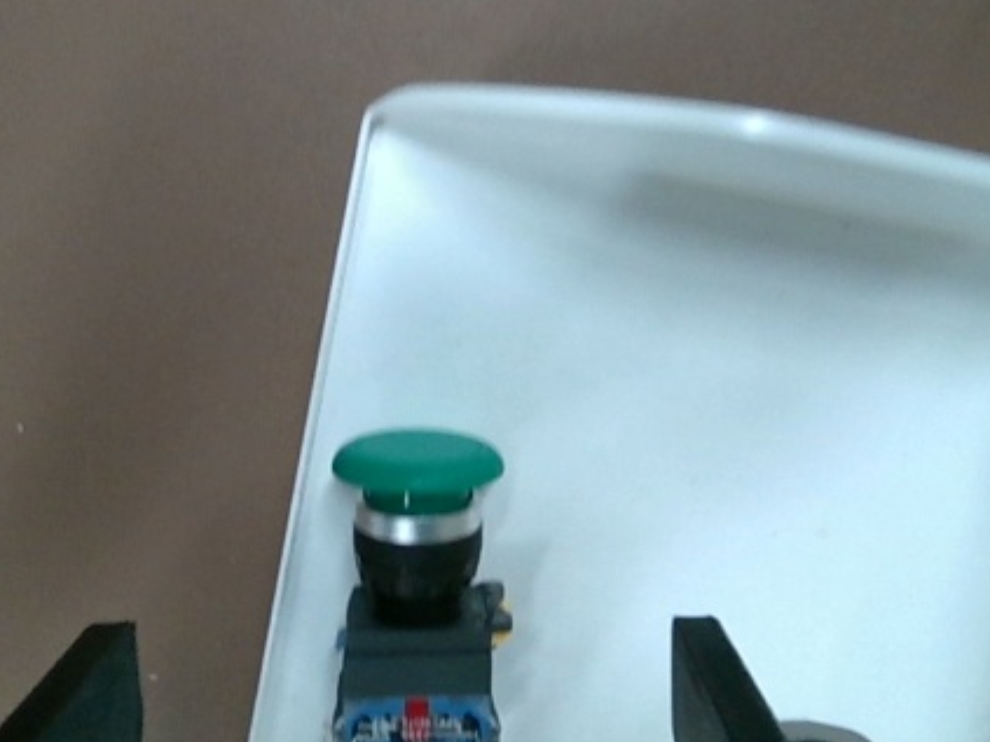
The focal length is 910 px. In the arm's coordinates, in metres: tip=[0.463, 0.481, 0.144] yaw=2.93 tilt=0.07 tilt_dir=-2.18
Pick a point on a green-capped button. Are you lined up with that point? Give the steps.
Green-capped button: at (408, 471)
Going straight down, the gripper lands at: (408, 580)
Error right in the image ~ 0.000 m
Error up in the image ~ 0.024 m
Image right, in the arm's axes = (cos(yaw), sin(yaw)) = (cos(2.93), sin(2.93)) = (-0.978, 0.210)
Image up, in the arm's axes = (-sin(yaw), cos(yaw)) = (-0.210, -0.978)
Move = error right * image right + error up * image up = 0.000 * (-0.978, 0.210) + 0.024 * (-0.210, -0.978) = (-0.005, -0.023) m
New position = tip + move = (0.463, 0.481) + (-0.005, -0.023) = (0.458, 0.458) m
Distance to move = sqrt((-0.005)**2 + (-0.023)**2) = 0.024 m
Lined up (within 0.02 m)? 0.024 >= 0.02, so no
